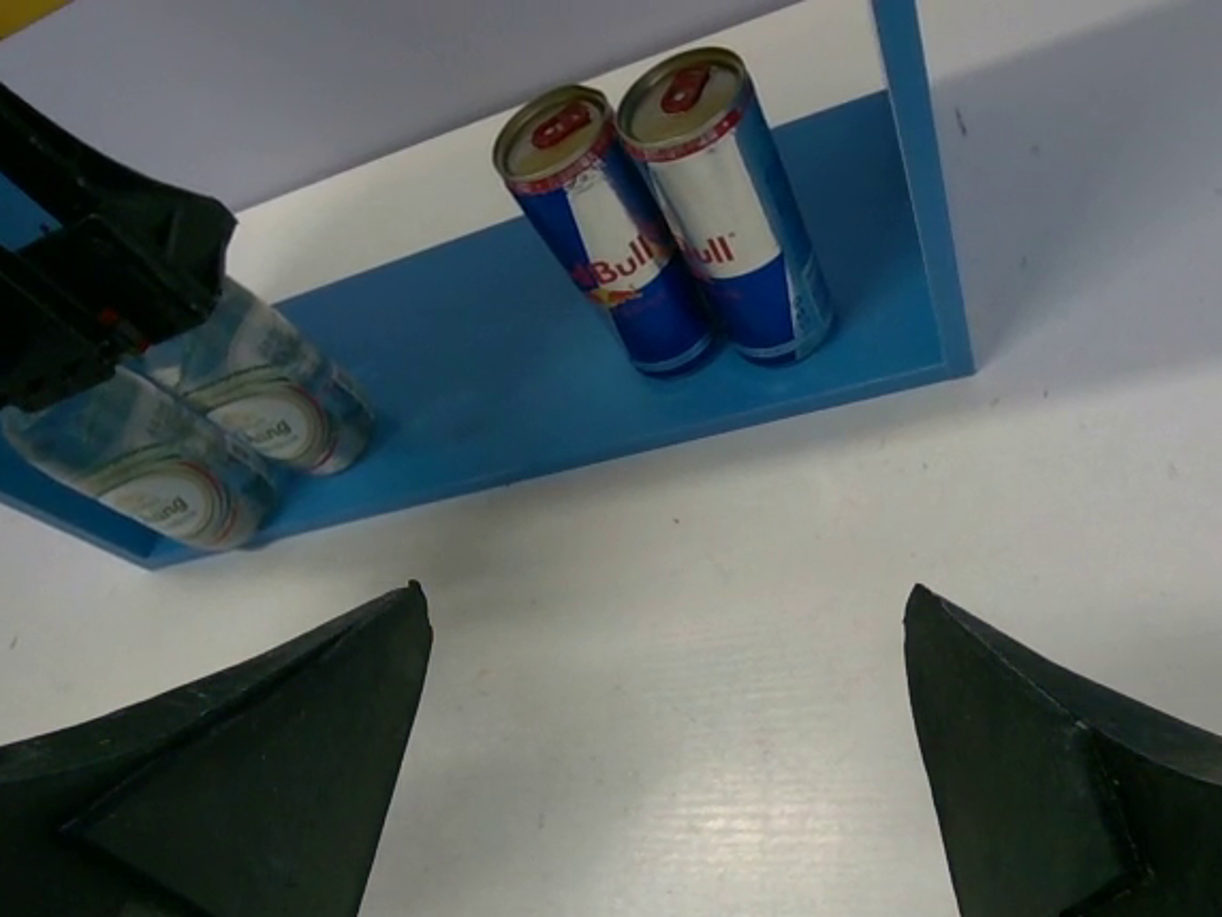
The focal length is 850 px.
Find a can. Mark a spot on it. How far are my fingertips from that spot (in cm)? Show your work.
Where the fingertips would meet: pixel (662, 614), depth ≈ 14.9 cm
Can: pixel (691, 118), depth ≈ 29.4 cm
Forward = object depth - fingertip depth = 29.4 - 14.9 = 14.5 cm
Right of the fingertips ≈ 0.5 cm
Down from the fingertips ≈ -15.5 cm
Straight-line distance = √(forward² + right² + down²) = √(14.5² + 0.5² + (-15.5)²) = 21.2 cm
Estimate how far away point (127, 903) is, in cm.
7.3
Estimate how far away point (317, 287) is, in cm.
58.8
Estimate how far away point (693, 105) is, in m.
0.297
